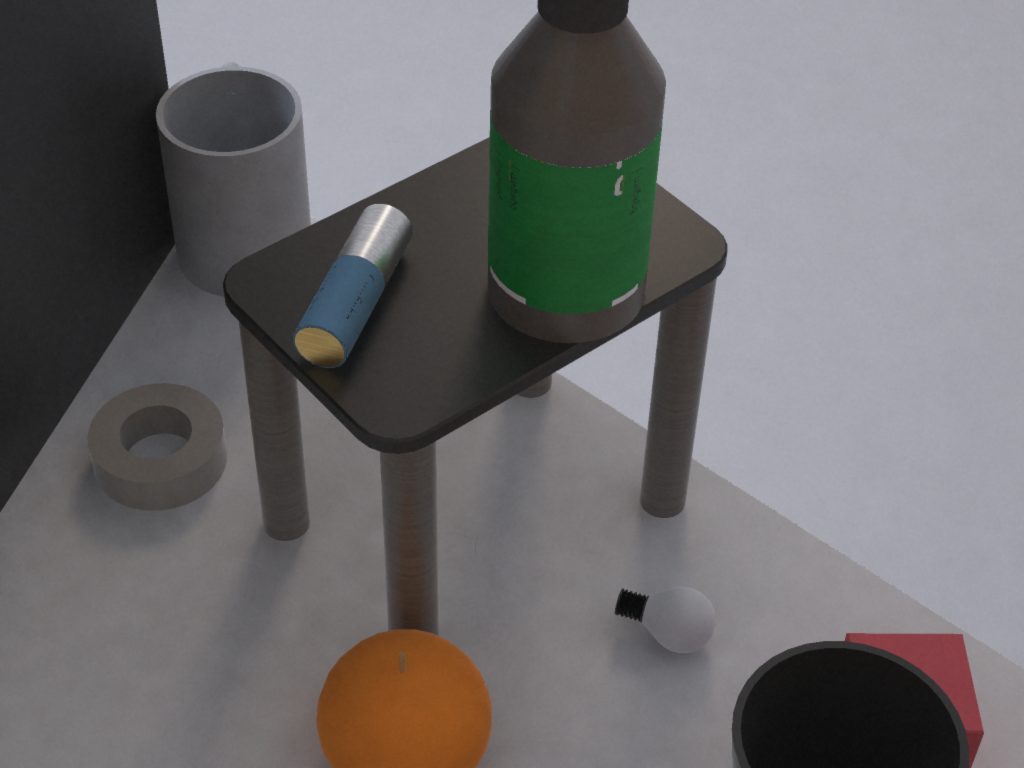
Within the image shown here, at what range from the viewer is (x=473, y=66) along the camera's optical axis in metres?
2.21

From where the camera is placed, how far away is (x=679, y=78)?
7.240 ft

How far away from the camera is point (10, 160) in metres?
0.74

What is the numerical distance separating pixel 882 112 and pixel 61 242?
152.9cm

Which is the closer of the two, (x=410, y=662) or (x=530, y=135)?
(x=530, y=135)

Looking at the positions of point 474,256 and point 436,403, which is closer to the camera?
point 436,403

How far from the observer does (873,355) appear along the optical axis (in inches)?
74.32

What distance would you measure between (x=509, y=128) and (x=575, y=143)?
0.03 meters

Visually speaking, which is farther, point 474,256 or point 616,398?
point 616,398

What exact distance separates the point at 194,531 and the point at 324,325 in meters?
0.19

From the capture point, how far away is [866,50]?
7.395 ft

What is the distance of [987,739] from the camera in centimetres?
73.5

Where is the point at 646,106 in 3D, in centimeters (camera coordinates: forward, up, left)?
(61.1, 9.3, -4.5)

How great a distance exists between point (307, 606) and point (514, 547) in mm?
94

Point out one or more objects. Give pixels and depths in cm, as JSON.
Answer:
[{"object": "battery", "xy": [352, 286], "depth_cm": 66.3}]

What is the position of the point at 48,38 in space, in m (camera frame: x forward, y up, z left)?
(0.749, 0.141, 0.190)

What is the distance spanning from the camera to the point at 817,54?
224.6 centimetres

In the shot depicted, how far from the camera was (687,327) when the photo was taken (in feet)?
2.38
